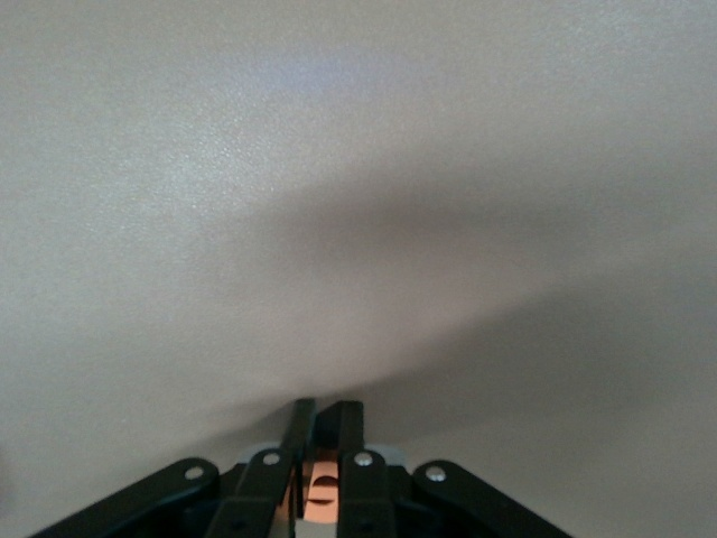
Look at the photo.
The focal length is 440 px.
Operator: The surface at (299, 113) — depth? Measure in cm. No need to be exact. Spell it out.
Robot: Fourteen centimetres.
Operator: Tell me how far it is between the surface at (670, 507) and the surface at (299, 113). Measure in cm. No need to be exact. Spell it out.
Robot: Twenty centimetres.
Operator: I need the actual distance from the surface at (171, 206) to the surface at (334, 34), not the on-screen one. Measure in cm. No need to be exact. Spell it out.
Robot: Eight centimetres.
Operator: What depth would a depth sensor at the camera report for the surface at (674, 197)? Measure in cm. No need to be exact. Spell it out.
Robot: Fifteen centimetres.
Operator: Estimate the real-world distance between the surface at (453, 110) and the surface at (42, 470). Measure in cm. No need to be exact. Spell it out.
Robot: Twenty centimetres.
